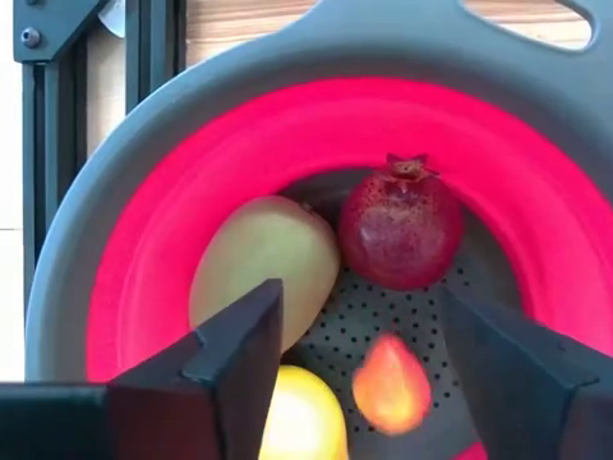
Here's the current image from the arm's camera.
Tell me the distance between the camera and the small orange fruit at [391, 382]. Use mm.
approx. 169 mm

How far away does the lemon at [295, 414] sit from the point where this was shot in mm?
approx. 163 mm

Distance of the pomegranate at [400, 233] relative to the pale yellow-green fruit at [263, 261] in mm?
approx. 52 mm

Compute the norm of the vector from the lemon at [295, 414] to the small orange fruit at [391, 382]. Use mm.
approx. 41 mm

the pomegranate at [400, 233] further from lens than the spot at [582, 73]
yes

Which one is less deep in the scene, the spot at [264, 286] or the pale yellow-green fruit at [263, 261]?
the spot at [264, 286]

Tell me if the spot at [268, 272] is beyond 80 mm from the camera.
yes

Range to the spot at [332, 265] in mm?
approx. 163 mm

